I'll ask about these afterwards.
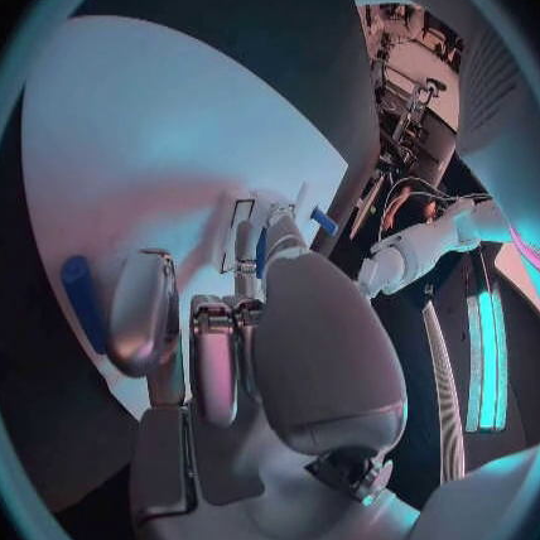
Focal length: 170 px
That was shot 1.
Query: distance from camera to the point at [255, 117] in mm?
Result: 98 millimeters
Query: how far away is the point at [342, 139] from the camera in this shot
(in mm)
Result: 214 millimeters
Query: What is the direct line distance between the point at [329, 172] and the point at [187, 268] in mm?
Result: 230 millimeters
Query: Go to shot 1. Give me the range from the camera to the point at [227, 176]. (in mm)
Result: 109 millimeters
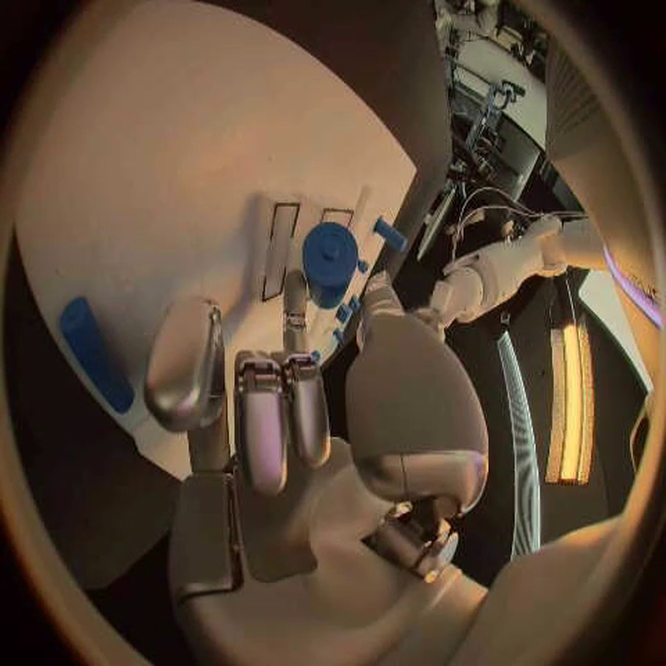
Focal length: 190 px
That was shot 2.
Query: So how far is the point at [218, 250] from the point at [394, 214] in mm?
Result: 280 millimeters
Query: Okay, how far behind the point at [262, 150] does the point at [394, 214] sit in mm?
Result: 202 millimeters
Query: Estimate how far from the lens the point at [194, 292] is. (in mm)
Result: 86 millimeters
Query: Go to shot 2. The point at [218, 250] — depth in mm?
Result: 86 millimeters
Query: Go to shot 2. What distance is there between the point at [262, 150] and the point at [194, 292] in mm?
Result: 69 millimeters
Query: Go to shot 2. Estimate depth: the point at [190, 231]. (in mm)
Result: 67 millimeters
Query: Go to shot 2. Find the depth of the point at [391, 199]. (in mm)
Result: 227 millimeters
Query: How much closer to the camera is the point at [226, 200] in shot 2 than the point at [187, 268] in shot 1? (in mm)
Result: 48 millimeters
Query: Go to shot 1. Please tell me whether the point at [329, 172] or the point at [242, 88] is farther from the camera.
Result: the point at [329, 172]
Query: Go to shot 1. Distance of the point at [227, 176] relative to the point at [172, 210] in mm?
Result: 42 millimeters
